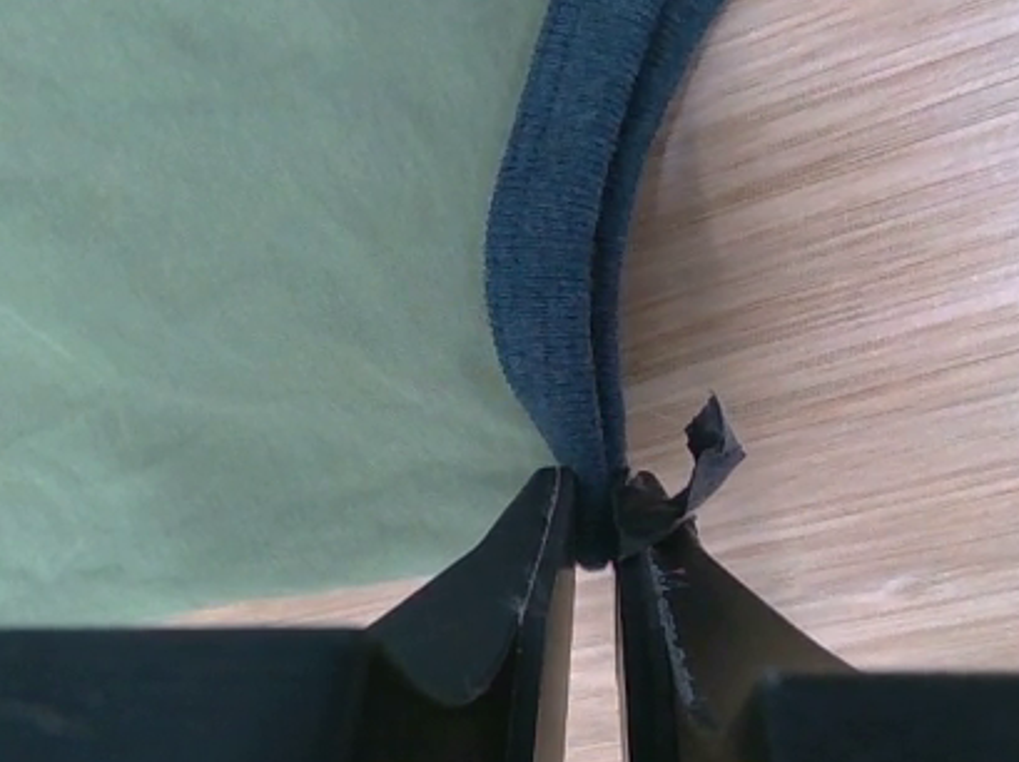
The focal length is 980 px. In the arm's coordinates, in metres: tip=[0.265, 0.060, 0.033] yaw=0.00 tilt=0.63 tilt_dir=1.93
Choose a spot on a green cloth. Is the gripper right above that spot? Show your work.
Green cloth: at (168, 56)
Going straight down, the gripper lands at: (627, 447)
Error right in the image: about -0.082 m
Error up in the image: about 0.065 m
Image right, in the arm's axes = (cos(yaw), sin(yaw)) = (cos(0.00), sin(0.00)) = (1.000, 0.000)
Image up, in the arm's axes = (-sin(yaw), cos(yaw)) = (0.000, 1.000)
Move = error right * image right + error up * image up = -0.082 * (1.000, 0.000) + 0.065 * (0.000, 1.000) = (-0.082, 0.065) m
New position = tip + move = (0.265, 0.060) + (-0.082, 0.065) = (0.183, 0.125) m
Length of the move = sqrt((-0.082)^2 + 0.065^2) = 0.105 m
Lined up (within 0.02 m)? 0.105 >= 0.02, so no
